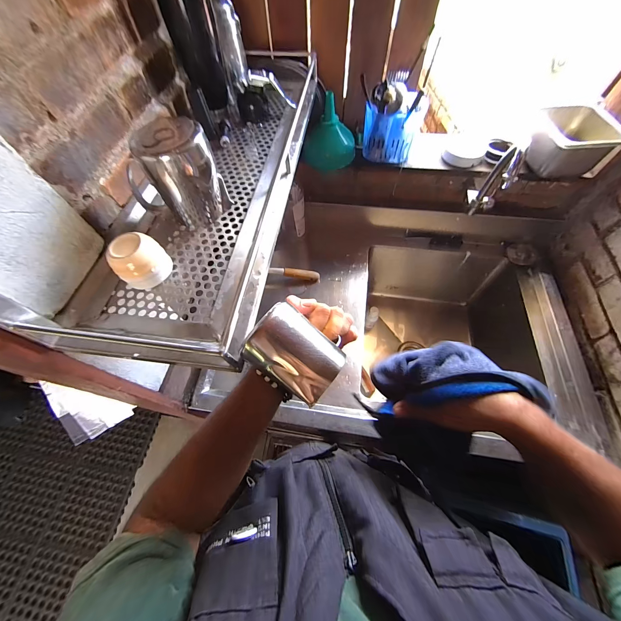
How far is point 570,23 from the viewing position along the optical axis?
0.986 meters

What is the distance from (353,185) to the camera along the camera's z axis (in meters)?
0.781

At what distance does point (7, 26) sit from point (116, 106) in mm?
127

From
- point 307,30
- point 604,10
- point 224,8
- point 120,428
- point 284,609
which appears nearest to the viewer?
point 284,609

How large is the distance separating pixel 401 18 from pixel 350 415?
0.842 metres

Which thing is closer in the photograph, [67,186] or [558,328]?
[67,186]

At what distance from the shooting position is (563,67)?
3.338 ft

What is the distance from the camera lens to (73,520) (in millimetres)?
1166

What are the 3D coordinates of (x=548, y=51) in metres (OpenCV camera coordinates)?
(0.960, -1.042, 1.069)

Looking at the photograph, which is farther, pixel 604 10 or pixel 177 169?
pixel 604 10

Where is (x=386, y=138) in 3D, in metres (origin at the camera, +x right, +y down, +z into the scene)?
(0.188, -0.422, 0.652)

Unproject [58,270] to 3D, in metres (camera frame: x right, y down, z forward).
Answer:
(-0.299, -0.048, 0.314)

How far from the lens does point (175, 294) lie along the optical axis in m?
0.344

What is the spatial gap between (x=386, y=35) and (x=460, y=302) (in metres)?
0.876

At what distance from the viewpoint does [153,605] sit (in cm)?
21.2

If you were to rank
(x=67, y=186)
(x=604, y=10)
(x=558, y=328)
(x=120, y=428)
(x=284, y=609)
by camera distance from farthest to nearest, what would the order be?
(x=120, y=428), (x=604, y=10), (x=558, y=328), (x=67, y=186), (x=284, y=609)

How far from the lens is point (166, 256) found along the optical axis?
1.181ft

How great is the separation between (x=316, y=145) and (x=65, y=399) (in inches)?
34.74

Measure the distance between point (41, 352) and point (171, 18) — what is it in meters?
0.514

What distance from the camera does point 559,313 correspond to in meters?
0.714

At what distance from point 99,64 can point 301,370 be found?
1.571 ft

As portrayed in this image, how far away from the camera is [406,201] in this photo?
0.816 m

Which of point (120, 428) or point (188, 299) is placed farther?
point (120, 428)
